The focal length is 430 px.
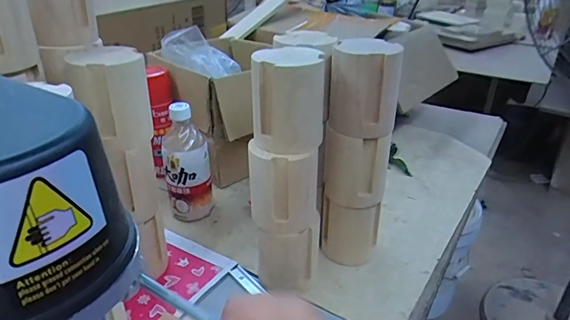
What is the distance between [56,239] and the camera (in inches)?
5.69

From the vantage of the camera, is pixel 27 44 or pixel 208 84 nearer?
pixel 27 44

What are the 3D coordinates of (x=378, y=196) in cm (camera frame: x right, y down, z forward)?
(12.1, 4.7, 55.9)

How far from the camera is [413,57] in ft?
2.986

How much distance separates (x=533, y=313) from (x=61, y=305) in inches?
61.91

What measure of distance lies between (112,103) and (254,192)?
182mm

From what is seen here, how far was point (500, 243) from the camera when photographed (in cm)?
173.1

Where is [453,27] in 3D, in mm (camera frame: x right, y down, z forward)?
(720, -565, 1832)

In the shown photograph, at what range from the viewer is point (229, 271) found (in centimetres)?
58.9

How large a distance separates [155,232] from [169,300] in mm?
318

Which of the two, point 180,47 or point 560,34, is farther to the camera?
point 560,34

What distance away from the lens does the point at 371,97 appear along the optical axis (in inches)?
19.22

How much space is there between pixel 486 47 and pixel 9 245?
83.80 inches

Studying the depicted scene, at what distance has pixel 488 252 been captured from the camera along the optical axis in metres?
1.683

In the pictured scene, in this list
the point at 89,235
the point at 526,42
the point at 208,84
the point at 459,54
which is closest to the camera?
the point at 89,235

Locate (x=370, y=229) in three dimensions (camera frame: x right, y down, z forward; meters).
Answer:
(0.116, 0.095, 0.586)

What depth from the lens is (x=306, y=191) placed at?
493 millimetres

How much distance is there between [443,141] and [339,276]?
0.498 metres

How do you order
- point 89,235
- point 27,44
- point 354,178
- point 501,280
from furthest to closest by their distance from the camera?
point 501,280, point 354,178, point 27,44, point 89,235

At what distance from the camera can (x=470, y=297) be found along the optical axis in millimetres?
1496

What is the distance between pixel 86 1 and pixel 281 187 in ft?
1.016

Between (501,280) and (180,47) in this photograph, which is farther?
(501,280)

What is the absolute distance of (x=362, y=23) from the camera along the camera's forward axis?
94.2 centimetres
